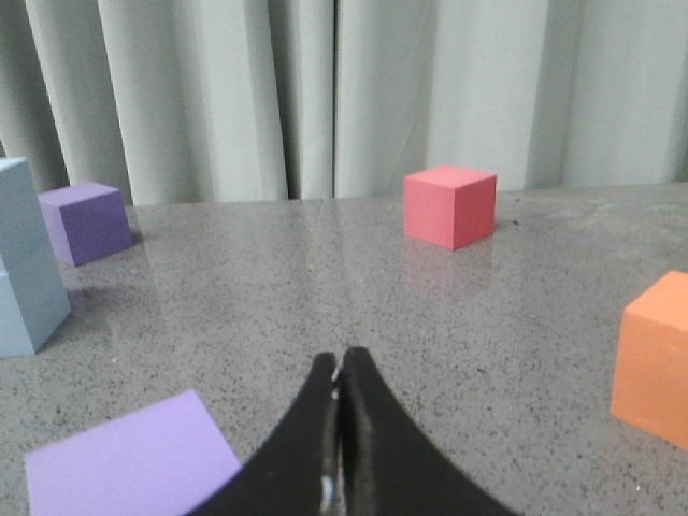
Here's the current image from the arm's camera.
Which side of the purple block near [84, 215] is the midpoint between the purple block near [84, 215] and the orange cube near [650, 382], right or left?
Right
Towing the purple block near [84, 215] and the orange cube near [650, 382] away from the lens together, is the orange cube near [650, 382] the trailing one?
Yes
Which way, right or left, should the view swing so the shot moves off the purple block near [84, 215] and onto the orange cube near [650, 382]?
Right
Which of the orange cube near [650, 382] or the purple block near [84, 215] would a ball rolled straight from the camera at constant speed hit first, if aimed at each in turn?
The orange cube
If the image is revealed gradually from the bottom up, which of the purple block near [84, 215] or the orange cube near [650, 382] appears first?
The orange cube
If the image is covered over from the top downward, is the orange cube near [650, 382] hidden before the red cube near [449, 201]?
No
